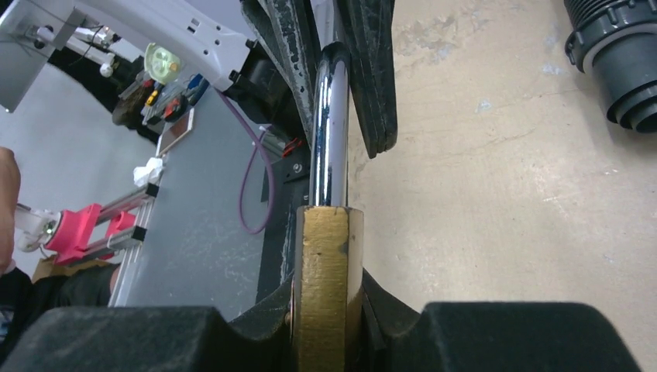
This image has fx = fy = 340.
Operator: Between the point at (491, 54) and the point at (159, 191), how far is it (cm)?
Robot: Approximately 74.0 centimetres.
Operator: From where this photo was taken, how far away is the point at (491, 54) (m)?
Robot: It's about 0.387 metres away.
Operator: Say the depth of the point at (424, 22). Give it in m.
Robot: Somewhere near 0.480 metres.
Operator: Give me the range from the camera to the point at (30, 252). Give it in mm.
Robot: It's roughly 943 millimetres from the lens.
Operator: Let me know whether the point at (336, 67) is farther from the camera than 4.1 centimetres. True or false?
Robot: True
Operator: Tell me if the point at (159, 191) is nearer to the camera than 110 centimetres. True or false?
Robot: True
